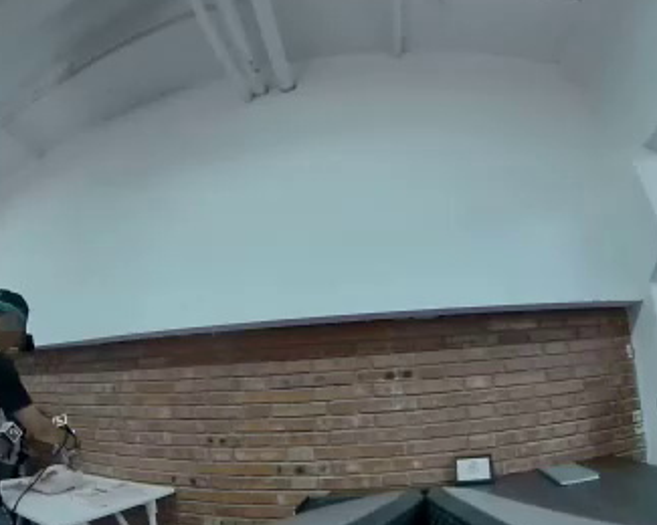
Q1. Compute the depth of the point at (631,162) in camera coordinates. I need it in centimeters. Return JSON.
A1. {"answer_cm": 92}

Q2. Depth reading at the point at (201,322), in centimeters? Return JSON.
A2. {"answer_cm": 123}

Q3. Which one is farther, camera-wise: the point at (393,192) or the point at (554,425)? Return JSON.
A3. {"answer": "point at (393,192)"}

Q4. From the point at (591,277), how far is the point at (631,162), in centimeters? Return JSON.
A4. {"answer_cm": 59}

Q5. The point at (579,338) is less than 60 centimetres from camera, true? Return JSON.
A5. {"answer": false}

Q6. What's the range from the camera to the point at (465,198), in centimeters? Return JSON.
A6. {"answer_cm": 119}

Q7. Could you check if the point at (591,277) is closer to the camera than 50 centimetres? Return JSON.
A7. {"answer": false}

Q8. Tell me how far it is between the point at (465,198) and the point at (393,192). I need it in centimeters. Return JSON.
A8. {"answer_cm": 30}

